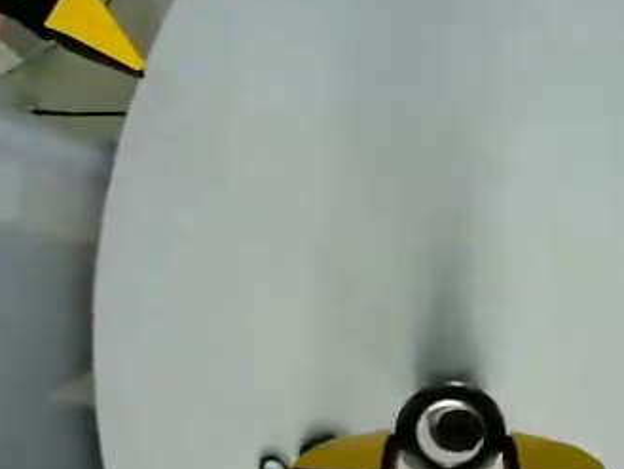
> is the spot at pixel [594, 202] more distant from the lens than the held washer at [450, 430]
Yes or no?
yes
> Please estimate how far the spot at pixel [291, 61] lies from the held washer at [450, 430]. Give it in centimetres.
approximately 23.0 cm
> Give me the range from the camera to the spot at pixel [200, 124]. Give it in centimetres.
approximately 25.8 cm
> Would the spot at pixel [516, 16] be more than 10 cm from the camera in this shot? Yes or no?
yes
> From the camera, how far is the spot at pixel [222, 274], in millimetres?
approximately 223 mm
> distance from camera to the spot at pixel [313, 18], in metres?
approximately 0.256 m
